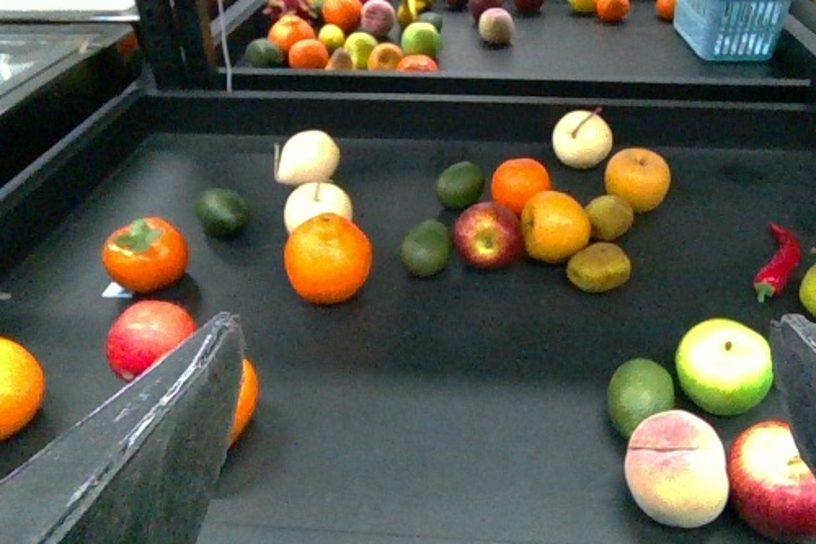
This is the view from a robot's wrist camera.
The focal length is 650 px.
> Would moving the orange located at <554, 226> left or right bring it to the horizontal centre of the image?
Left.
> Is the orange located at <554, 226> too wide for the robot's fingers, which open to 10 cm? Answer yes or no.
No.
